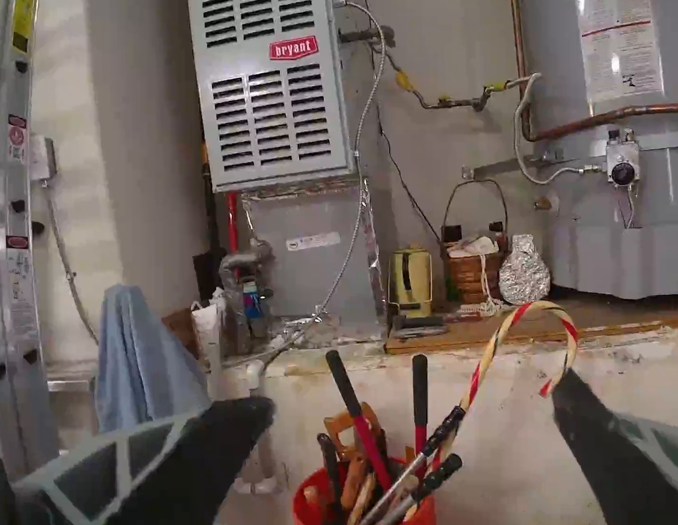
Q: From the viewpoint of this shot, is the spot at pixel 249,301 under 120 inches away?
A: Yes
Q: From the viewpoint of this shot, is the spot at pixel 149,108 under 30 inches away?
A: No
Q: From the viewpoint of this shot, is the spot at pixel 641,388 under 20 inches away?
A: No
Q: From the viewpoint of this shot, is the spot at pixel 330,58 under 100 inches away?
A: Yes
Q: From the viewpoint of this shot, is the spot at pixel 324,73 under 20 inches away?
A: No
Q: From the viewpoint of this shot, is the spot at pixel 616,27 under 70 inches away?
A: Yes
